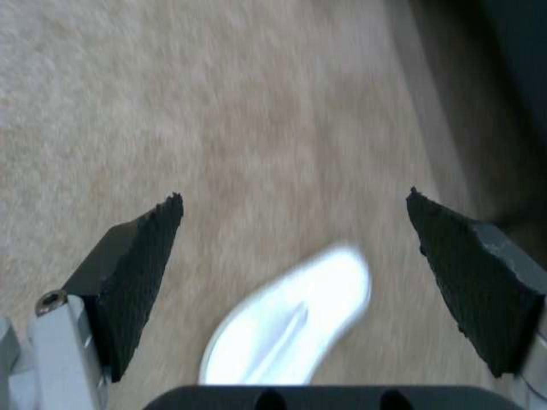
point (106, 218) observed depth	0.319 meters
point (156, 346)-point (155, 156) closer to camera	point (156, 346)
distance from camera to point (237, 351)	0.317 meters
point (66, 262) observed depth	0.289 meters
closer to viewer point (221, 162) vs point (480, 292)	point (480, 292)
